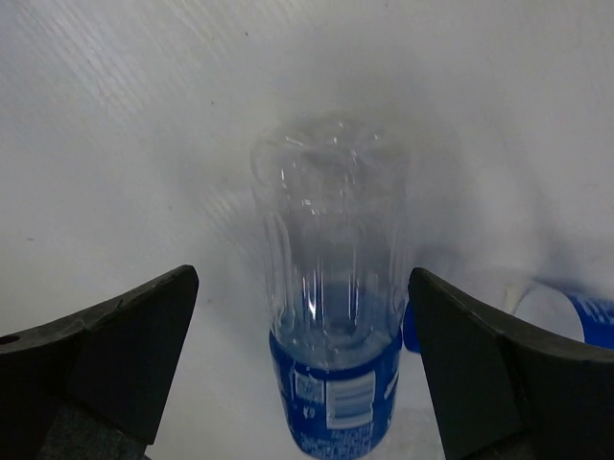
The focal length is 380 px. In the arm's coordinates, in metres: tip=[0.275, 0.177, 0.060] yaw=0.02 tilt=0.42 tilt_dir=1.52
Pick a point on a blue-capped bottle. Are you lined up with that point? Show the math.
Blue-capped bottle: at (331, 172)
Where the gripper would land: (301, 222)
Gap right in the image ≈ 0.015 m
Gap up in the image ≈ 0.027 m
Image right, in the arm's axes = (cos(yaw), sin(yaw)) = (cos(0.02), sin(0.02)) = (1.000, 0.020)
Image up, in the arm's axes = (-sin(yaw), cos(yaw)) = (-0.020, 1.000)
Move = gap right · image right + gap up · image up = 0.015 · (1.000, 0.020) + 0.027 · (-0.020, 1.000) = (0.014, 0.027) m
Goal = tip + move = (0.275, 0.177) + (0.014, 0.027) = (0.289, 0.204) m
Distance to move = √(0.014² + 0.027²) = 0.030 m
Lined up (within 0.02 m)? 0.030 ≥ 0.02, so no
